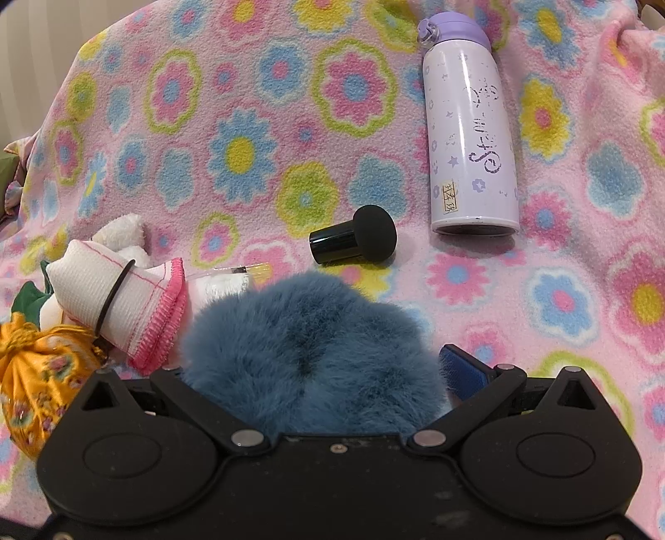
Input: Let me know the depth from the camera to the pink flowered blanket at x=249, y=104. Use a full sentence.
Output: Seen from the camera, the pink flowered blanket at x=249, y=104 lies at a depth of 21.6 centimeters.
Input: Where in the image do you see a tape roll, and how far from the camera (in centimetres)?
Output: There isn't a tape roll in this view.
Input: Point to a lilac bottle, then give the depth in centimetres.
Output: x=470, y=133, 17.3 centimeters
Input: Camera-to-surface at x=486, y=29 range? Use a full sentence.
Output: Along the camera's viewing axis, the surface at x=486, y=29 is 18.1 centimeters out.
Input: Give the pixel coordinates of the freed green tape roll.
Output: I don't see any freed green tape roll in this image.
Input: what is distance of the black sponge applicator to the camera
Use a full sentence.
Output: The black sponge applicator appears at a camera distance of 19.7 centimeters.
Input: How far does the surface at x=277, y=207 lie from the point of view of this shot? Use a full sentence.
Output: The surface at x=277, y=207 lies at roughly 23.9 centimeters from the camera.
